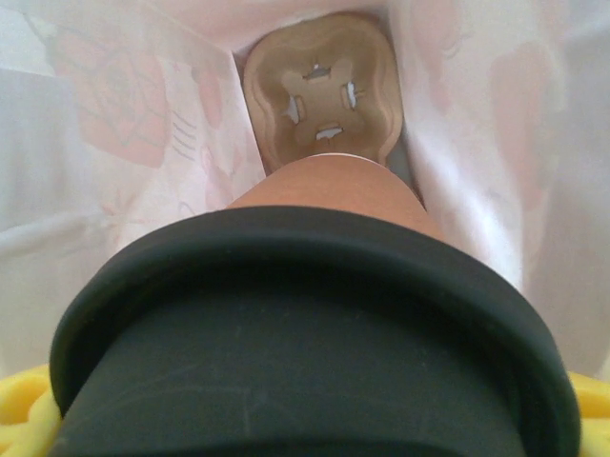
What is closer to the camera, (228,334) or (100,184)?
(228,334)

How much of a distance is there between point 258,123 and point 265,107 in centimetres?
1.2

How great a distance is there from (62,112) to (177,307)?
0.264 feet

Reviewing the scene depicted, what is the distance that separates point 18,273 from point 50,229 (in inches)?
0.56

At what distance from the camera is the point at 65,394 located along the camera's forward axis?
70mm

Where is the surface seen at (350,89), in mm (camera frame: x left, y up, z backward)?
(-29, 97, -265)

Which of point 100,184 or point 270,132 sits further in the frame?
point 270,132

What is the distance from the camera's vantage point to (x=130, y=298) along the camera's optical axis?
0.059 m

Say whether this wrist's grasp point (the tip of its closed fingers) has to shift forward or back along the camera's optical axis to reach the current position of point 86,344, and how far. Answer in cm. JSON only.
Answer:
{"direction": "back", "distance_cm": 2.8}

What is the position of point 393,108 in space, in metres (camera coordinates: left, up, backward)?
(-0.058, 0.081, -0.257)

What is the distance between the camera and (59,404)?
7.0 centimetres

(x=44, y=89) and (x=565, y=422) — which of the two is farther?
(x=44, y=89)

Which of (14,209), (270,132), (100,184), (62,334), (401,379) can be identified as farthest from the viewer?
(270,132)

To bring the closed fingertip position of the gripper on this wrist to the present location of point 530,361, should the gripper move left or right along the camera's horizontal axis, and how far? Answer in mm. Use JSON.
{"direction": "right", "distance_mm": 30}

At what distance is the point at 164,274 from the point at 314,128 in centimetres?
23.8

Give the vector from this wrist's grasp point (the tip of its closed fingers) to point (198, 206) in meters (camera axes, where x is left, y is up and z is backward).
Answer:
(0.053, 0.044, -0.085)

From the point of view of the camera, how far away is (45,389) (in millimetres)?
71

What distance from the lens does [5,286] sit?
0.084m

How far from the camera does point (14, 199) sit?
0.087 meters

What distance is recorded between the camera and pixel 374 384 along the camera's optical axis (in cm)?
4.1

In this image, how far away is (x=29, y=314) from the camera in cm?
8.9

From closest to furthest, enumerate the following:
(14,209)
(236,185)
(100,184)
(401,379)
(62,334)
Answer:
(401,379)
(62,334)
(14,209)
(100,184)
(236,185)

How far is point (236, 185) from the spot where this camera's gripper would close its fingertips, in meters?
0.153

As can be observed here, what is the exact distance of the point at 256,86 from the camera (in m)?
0.256

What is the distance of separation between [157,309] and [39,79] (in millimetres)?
77

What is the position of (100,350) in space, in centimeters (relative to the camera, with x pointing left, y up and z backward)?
(3.8, -2.3, -6.7)
